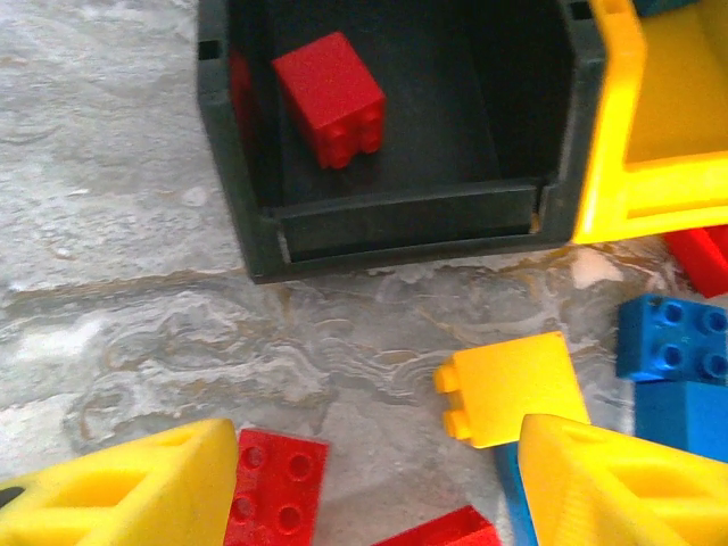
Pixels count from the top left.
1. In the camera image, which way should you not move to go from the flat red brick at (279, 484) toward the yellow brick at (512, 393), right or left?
Left.
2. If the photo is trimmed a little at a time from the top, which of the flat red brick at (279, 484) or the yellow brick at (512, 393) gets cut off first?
The yellow brick.
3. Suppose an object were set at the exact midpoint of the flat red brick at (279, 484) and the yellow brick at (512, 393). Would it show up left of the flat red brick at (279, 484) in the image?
No.
